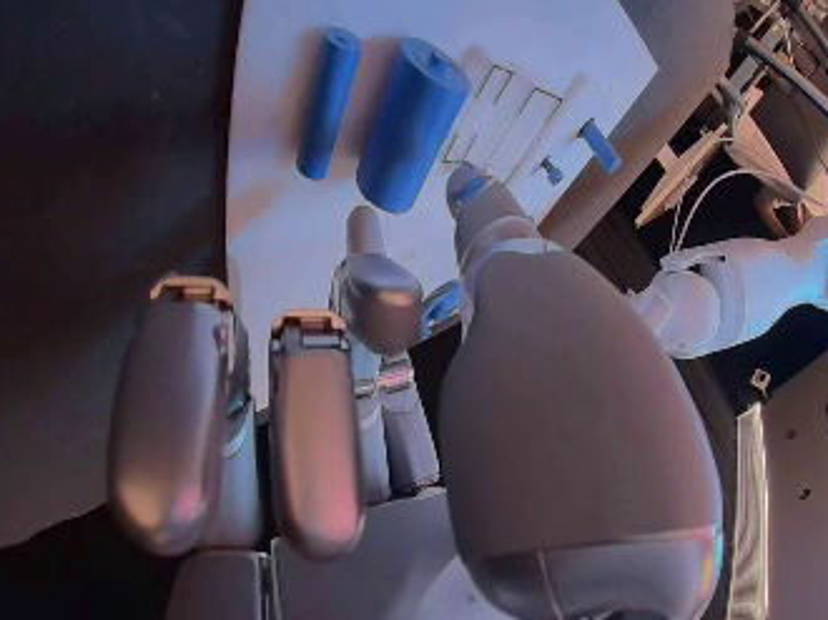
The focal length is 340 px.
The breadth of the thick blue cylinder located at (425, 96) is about 2.9 centimeters.
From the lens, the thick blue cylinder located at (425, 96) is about 11.6 centimeters away.
